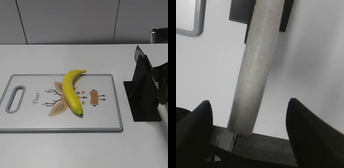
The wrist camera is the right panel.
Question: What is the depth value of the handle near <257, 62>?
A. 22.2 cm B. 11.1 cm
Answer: B.

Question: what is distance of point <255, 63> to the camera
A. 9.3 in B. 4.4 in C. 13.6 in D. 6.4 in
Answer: B.

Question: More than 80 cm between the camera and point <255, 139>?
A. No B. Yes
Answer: B.

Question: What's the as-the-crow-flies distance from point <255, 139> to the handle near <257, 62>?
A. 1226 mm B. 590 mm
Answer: A.

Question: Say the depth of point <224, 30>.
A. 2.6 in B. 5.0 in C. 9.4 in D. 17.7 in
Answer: C.

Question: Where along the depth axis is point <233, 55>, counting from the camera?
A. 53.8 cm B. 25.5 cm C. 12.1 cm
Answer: B.

